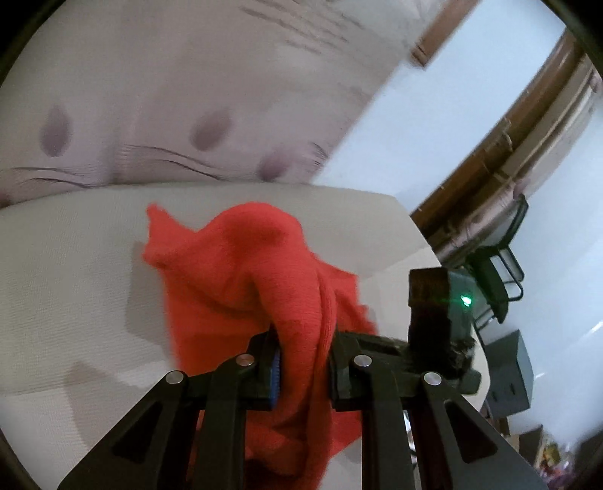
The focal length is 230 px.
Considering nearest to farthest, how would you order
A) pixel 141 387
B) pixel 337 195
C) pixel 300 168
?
pixel 141 387 → pixel 300 168 → pixel 337 195

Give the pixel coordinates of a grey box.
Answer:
(512, 377)

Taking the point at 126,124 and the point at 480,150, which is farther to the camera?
the point at 480,150

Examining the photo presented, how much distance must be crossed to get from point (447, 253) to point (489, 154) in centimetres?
57.2

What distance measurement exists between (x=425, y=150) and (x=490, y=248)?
101.5 centimetres

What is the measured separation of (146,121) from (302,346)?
0.293m

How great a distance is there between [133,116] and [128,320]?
232 mm

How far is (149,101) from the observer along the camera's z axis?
17.6 centimetres

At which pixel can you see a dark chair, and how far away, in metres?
[496, 270], 1.063 metres

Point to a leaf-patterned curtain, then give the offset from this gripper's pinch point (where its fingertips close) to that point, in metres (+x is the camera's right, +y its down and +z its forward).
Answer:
(187, 113), offset (-0.137, -0.205, 0.084)

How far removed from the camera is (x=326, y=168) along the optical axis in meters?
0.447

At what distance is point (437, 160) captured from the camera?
575 millimetres

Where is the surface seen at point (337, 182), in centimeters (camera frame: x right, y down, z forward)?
(7.9, -16.3, 49.8)

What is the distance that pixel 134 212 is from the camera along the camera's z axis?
0.234m

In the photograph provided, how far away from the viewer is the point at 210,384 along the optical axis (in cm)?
6.2

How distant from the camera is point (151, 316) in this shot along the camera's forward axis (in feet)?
0.609

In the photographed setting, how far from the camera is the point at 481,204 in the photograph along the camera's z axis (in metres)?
0.844

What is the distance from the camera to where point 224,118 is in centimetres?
25.1

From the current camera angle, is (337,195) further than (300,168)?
Yes

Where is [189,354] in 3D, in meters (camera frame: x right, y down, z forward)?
(-0.102, 0.090, 0.177)
